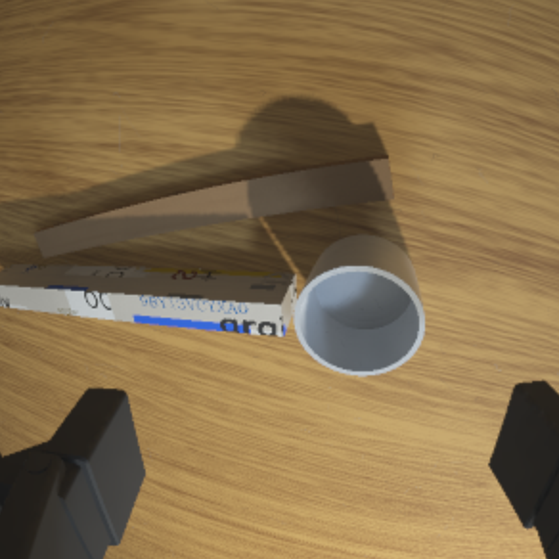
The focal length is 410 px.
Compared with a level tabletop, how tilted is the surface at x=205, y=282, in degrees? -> 90
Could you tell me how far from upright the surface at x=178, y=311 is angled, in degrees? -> 90
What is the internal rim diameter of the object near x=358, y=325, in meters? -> 0.04
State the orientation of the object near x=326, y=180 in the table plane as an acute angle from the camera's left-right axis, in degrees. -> 13
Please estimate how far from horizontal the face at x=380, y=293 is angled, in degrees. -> 0
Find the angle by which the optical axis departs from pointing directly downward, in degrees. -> 32
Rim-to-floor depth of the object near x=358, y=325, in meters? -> 0.02
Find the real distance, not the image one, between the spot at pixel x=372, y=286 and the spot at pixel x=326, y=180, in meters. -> 0.04
